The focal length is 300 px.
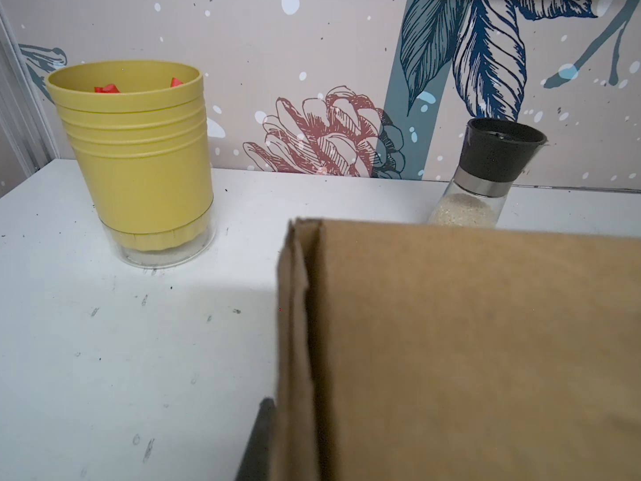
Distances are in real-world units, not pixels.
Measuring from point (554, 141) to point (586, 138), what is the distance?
0.047 meters

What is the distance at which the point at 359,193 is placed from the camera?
44.0 centimetres

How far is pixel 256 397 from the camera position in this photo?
8.11 inches

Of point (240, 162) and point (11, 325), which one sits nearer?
point (11, 325)

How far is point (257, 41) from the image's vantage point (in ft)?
1.334

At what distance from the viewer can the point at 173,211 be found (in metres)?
0.250

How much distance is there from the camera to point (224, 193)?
1.307 ft

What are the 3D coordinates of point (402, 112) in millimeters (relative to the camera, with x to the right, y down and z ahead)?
(123, -186, 482)

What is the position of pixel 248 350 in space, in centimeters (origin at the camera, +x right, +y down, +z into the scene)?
(-5.8, 8.1, 23.2)

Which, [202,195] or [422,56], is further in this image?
[422,56]

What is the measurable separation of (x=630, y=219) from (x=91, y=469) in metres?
0.657

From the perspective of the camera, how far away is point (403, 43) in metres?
0.432

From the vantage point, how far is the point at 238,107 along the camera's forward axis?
0.449 meters

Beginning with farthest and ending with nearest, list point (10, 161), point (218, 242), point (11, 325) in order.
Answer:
point (10, 161) → point (218, 242) → point (11, 325)

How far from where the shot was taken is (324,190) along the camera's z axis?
1.436 feet

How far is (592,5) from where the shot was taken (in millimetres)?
432

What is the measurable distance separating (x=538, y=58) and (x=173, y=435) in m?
0.603

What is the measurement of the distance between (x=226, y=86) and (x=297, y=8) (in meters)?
0.137

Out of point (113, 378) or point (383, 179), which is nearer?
point (113, 378)

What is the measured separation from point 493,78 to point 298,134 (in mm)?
292

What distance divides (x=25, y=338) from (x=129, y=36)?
379 millimetres

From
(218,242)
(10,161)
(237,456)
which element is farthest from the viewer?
(10,161)

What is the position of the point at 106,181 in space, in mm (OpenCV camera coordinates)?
(-171, -44, 217)
